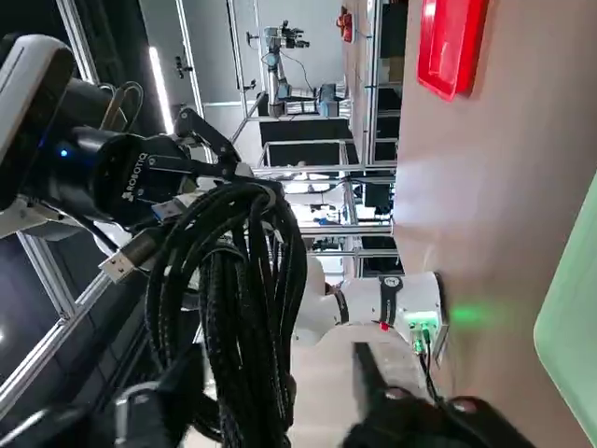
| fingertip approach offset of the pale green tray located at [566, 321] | 25.9 cm |
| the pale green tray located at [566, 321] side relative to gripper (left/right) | right |
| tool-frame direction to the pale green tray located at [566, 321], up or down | down |
